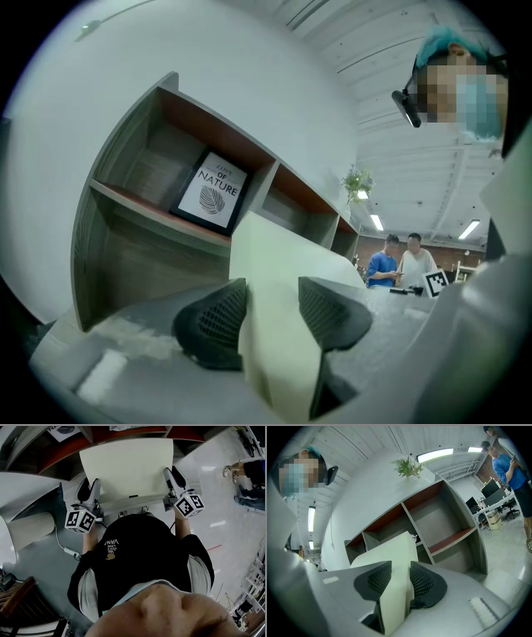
Question: Give me the direct distance from pixel (309, 288) to pixel (309, 103). (Unit: metres) Digits only.
Answer: 0.82

Question: How much farther from the camera is pixel (359, 208) than pixel (236, 172), in metres? Digits only.
Answer: 2.73

Question: What's the camera's distance to pixel (176, 240), in metres? Digits only.
Answer: 0.27

Question: Depth to pixel (309, 288), please. (Unit: metres) Digits only.
Answer: 0.08

Question: Out of pixel (369, 143) and pixel (349, 202), which is closer in?
Answer: pixel (349, 202)

Question: Give me the range from the camera to pixel (309, 103). (Unit: metres) Digits only.
Answer: 0.53

Question: I want to know how far pixel (176, 240) is from pixel (349, 202). (Unit: metres) Digits only.
Answer: 0.75

